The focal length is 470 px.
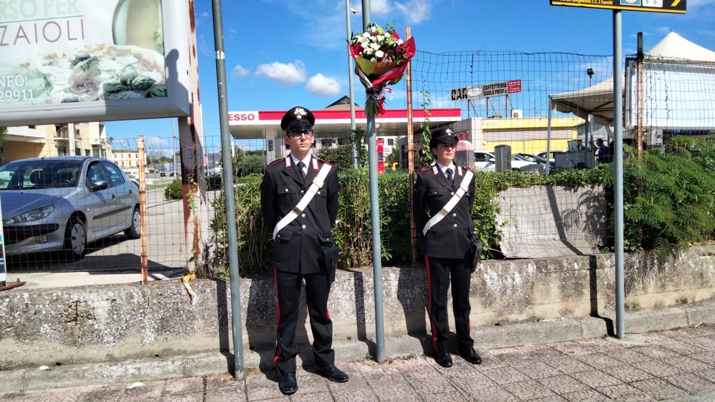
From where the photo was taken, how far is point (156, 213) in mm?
5340

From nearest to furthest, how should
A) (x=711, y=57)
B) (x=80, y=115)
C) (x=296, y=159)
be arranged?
(x=296, y=159) → (x=80, y=115) → (x=711, y=57)

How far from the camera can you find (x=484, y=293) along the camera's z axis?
4844 mm

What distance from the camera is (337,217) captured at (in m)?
4.59

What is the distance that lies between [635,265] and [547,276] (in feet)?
3.81

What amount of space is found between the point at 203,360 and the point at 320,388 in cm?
112

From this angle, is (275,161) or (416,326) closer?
(275,161)

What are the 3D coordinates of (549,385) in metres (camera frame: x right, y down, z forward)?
(1.58, 1.52, 3.83)

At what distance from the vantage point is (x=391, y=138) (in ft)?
23.5

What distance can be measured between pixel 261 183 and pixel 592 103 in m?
7.18

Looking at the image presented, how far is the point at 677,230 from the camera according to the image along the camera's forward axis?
203 inches

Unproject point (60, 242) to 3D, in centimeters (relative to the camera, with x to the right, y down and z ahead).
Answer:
(-357, 50, 559)

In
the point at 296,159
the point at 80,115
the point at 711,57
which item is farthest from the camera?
the point at 711,57

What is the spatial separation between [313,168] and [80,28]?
2.86 m

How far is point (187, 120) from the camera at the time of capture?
4785 millimetres

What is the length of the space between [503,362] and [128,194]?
5.65 meters

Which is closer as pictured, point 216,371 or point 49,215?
point 216,371

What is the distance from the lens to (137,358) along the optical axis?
4.20 meters

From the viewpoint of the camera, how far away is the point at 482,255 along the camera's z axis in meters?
5.03

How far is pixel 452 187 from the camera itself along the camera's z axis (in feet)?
14.1

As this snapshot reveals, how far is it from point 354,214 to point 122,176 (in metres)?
4.44

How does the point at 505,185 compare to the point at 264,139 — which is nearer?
the point at 264,139

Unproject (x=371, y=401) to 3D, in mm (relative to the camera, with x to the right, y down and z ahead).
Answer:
(110, 1551, 3604)
